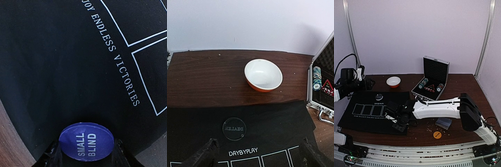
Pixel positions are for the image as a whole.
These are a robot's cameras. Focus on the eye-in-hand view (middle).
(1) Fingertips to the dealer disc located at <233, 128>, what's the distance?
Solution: Approximately 20.5 centimetres.
